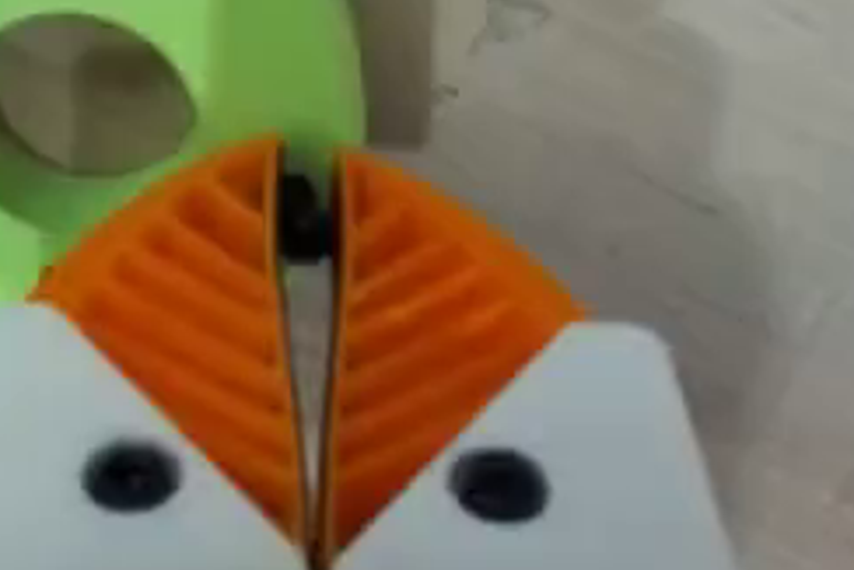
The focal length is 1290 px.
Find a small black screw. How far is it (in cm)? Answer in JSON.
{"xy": [498, 484], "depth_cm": 14.1}
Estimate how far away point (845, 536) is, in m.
0.259
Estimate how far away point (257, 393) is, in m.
0.165
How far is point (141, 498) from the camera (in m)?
0.145
